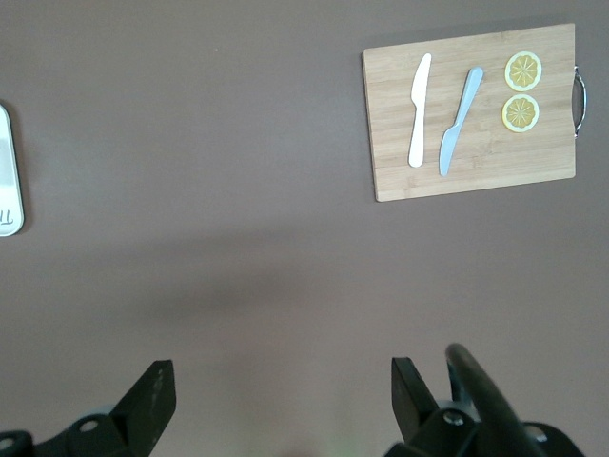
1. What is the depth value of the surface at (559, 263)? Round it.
64 cm.
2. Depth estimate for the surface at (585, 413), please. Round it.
68 cm.
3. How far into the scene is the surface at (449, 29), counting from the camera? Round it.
58 cm.
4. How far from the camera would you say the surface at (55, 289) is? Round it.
63 cm.
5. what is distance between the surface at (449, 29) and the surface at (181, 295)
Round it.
62 cm.
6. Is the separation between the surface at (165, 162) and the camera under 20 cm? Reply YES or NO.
NO.
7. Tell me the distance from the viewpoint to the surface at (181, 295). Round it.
64 cm.
